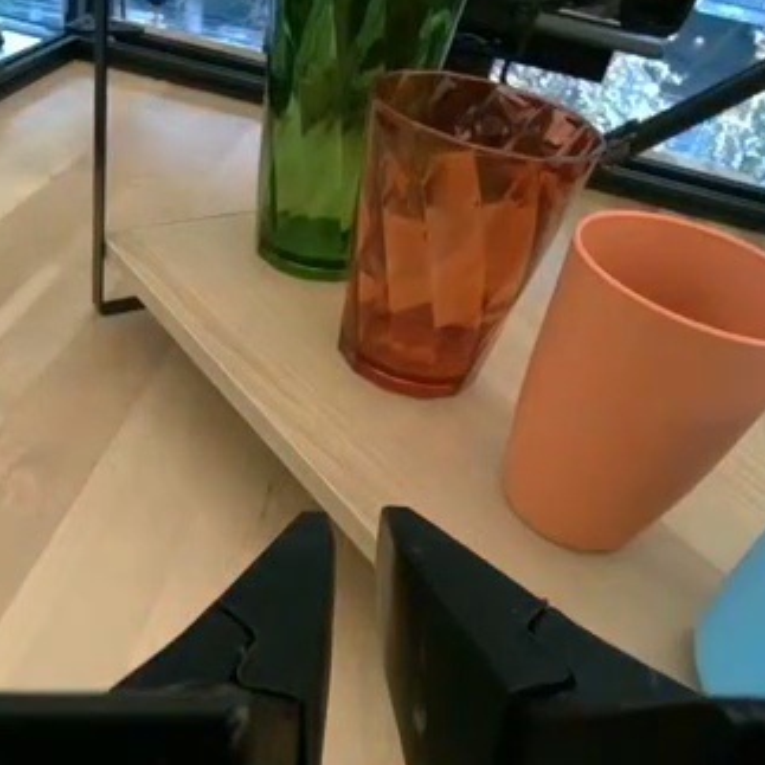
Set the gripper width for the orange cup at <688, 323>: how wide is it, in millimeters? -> around 67 millimeters
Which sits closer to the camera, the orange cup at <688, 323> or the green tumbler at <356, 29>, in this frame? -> the orange cup
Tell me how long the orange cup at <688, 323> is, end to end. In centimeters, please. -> around 11.5 centimeters
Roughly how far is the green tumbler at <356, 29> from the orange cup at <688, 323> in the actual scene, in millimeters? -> around 181 millimeters
